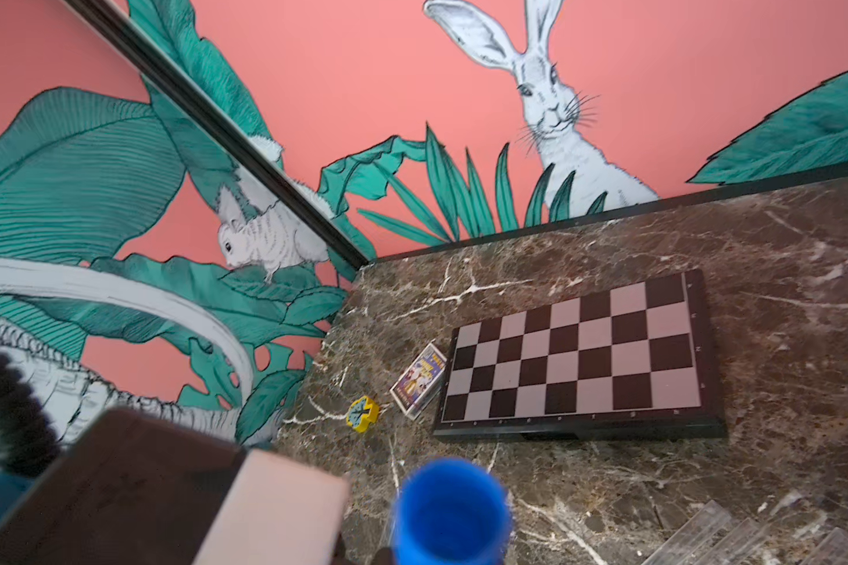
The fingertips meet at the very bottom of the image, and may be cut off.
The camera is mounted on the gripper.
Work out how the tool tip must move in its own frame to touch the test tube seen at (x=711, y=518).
Right: 0.206 m, down: 0.149 m, forward: 0.141 m.
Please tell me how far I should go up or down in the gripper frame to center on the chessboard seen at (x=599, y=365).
Down: 0.099 m.
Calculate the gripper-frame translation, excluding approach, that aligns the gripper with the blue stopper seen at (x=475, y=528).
Right: 0.006 m, up: 0.039 m.
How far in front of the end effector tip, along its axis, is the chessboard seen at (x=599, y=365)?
0.263 m.
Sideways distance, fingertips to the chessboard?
Right: 0.160 m.
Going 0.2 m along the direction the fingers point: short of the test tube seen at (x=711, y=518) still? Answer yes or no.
No.
